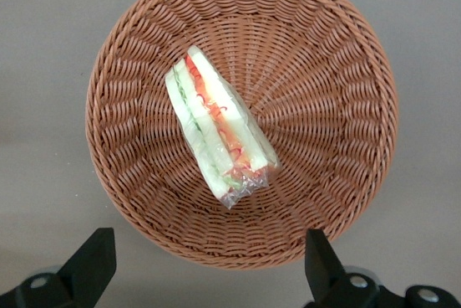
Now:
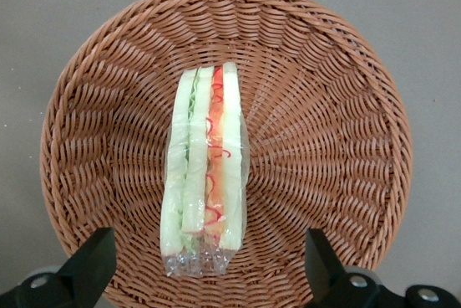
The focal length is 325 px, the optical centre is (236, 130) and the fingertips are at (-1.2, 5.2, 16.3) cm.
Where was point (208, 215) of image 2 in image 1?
[232, 155]
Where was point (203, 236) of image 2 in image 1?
[237, 170]
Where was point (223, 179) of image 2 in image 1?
[229, 125]
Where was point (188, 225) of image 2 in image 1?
[222, 169]
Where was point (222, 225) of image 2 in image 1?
[246, 155]
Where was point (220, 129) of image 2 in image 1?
[209, 95]
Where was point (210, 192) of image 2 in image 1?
[226, 140]
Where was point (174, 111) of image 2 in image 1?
[174, 106]
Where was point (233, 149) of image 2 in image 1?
[226, 102]
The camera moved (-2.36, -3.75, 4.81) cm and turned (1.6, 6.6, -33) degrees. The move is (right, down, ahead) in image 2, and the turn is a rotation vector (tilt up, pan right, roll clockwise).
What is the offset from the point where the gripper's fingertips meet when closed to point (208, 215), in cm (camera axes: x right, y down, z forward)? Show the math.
In image 1: (232, 155)
Lens distortion: small
Without the rotation = (232, 155) rotated by (-1.6, -6.6, 33) degrees = (181, 147)
Disparity in y = 147 - 215 = -68 px
Pixels from centre = 147 - 130 = 17 px
Depth = (focal length * move down - pixels from centre * move ahead) / disparity = (325 * (-3.75) - 17 * 4.81) / (-68) = (-1218.75 - 81.77) / (-68) = -1300.52 / (-68) = 19.1 cm
Right of the camera = (x - centre x) * depth / focal length = (208 - 236) * 19.1 / 325 = -1.6 cm
Down from the camera = (y - centre y) * depth / focal length = (215 - 130) * 19.1 / 325 = 5.0 cm
From the fingertips = (right, down, depth) - fingertips = (-1.6, 5.0, 19.1) - (-1.2, 5.2, 16.3) = (-0.4, -0.2, 2.8) cm
Between the fingers? no
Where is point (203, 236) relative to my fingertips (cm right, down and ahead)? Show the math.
In image 1: (237, 170)
Lens distortion: small
Without the rotation = (237, 170) rotated by (-1.6, -6.6, 33) degrees = (176, 163)
Disparity in y = 163 - 236 = -73 px
Pixels from centre = 163 - 130 = 33 px
Depth = (focal length * move down - pixels from centre * move ahead) / disparity = (325 * (-3.75) - 33 * 4.81) / (-73) = (-1218.75 - 158.73) / (-73) = -1377.48 / (-73) = 18.9 cm
Right of the camera = (x - centre x) * depth / focal length = (203 - 236) * 18.9 / 325 = -1.9 cm
Down from the camera = (y - centre y) * depth / focal length = (236 - 130) * 18.9 / 325 = 6.2 cm
From the fingertips = (right, down, depth) - fingertips = (-1.9, 6.2, 18.9) - (-1.2, 5.2, 16.3) = (-0.7, 1.0, 2.6) cm
Between the fingers? no
